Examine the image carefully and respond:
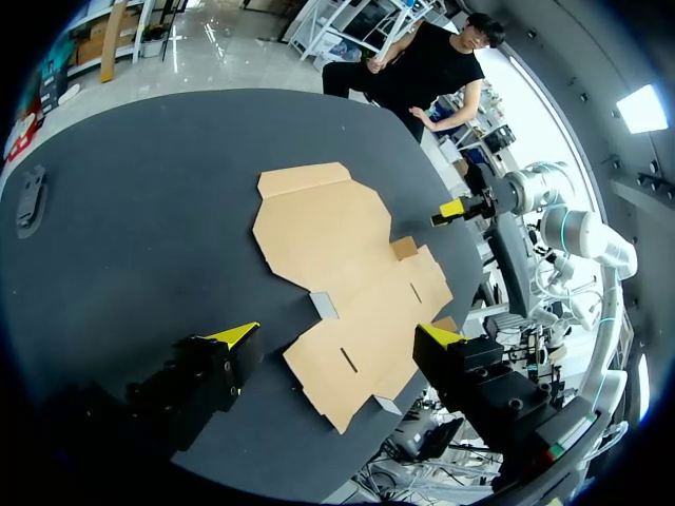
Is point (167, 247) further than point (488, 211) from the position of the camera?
No

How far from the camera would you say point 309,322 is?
0.262 m

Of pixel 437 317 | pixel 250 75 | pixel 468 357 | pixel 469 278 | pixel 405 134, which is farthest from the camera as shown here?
pixel 250 75

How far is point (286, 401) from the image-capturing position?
0.207 meters

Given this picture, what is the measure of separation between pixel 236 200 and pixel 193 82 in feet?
5.849

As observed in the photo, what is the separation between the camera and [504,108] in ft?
9.213

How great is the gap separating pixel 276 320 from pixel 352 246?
0.164 meters

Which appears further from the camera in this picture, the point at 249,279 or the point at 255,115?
the point at 255,115

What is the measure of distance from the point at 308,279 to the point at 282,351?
97 millimetres

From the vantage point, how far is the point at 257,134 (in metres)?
0.318

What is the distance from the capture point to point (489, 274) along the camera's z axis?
1895 mm

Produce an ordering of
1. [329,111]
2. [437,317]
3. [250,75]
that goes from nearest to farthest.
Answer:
[437,317] → [329,111] → [250,75]

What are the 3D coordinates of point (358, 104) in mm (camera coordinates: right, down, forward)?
(55, -425, 563)

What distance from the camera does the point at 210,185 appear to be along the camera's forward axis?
246 millimetres

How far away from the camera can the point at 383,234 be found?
39.6 centimetres

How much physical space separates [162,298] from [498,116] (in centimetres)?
507.0

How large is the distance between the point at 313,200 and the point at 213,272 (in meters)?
0.182

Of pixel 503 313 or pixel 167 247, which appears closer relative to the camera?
pixel 167 247

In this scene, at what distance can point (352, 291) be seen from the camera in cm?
31.5

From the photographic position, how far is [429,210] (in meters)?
0.548

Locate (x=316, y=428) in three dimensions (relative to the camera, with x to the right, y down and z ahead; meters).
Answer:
(-0.028, 0.225, 0.209)

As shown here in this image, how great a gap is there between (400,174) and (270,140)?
1.091ft

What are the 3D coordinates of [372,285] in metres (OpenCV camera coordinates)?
(0.052, 0.058, 0.341)
